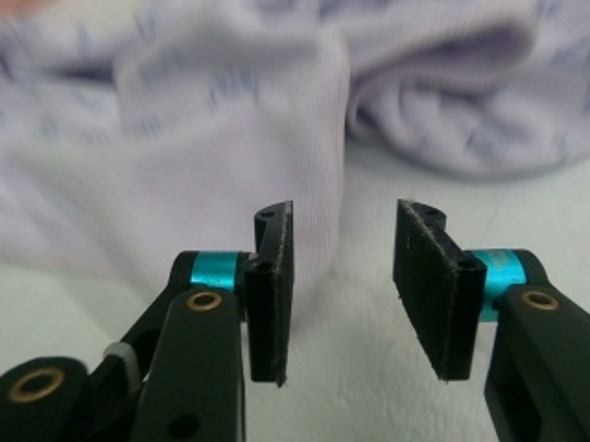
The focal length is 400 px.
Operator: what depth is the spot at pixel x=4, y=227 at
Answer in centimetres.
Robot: 18.8 centimetres
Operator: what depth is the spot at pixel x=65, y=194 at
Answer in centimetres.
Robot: 18.3 centimetres
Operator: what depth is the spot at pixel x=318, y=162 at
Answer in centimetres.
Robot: 16.2 centimetres
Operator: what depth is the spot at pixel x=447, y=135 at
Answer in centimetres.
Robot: 17.6 centimetres
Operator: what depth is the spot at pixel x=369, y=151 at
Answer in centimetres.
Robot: 18.7 centimetres
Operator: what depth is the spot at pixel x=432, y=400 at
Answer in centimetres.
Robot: 12.3 centimetres
